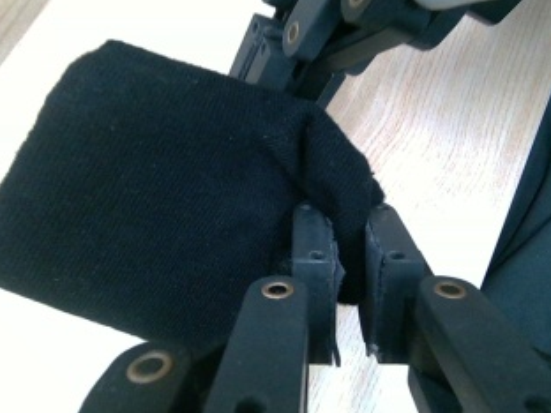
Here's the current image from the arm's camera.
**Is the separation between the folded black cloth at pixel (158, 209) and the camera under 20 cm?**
Yes

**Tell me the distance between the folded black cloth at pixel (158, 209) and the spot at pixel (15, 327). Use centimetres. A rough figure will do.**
~9 cm

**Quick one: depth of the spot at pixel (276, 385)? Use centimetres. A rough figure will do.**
~5 cm

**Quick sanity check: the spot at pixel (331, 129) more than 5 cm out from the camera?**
Yes

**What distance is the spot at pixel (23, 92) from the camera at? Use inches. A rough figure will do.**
~6 in

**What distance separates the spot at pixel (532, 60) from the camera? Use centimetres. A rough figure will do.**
~14 cm

